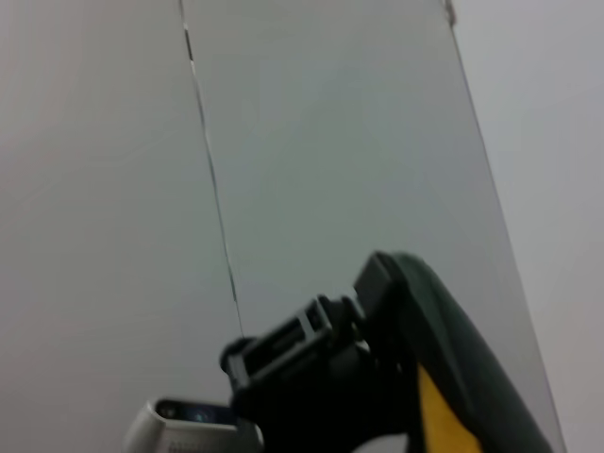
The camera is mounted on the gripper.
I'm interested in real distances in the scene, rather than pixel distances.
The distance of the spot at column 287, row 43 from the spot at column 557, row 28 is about 34.7 cm.
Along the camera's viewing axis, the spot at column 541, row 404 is 71.3 cm out.
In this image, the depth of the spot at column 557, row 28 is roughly 68.9 cm.
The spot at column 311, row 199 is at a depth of 73.9 cm.
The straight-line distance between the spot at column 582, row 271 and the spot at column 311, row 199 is 33.8 cm.
